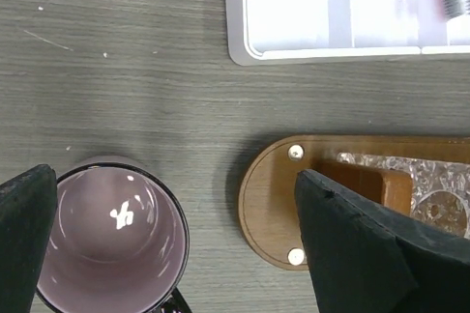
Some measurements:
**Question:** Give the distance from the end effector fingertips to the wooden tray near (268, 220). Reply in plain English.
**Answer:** The straight-line distance between the gripper tips and the wooden tray is 6.8 inches.

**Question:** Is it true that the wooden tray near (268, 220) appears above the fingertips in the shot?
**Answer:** No.

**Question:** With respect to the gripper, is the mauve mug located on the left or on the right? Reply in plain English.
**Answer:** The mauve mug lies to the gripper's left.

